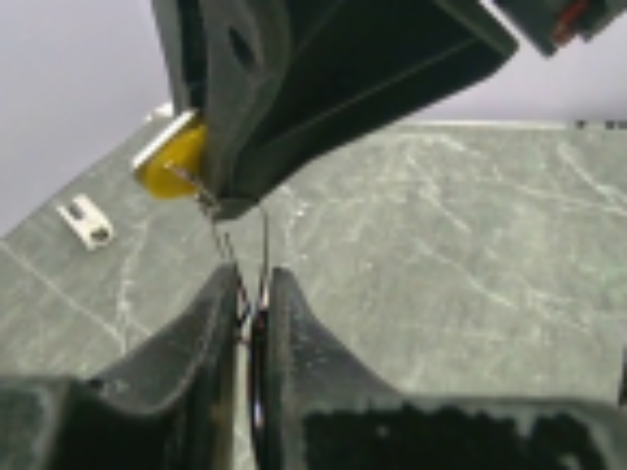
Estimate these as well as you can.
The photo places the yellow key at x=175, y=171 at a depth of five inches.
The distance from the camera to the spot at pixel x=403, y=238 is twenty-two inches.
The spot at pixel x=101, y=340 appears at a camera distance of twenty-two inches.
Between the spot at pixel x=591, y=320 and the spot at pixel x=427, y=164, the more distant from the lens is the spot at pixel x=427, y=164.
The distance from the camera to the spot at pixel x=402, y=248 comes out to twenty-two inches.
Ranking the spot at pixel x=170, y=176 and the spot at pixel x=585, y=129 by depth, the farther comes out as the spot at pixel x=585, y=129.
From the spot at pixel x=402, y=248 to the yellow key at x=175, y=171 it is seventeen inches.
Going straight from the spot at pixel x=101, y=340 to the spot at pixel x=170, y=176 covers eighteen inches.
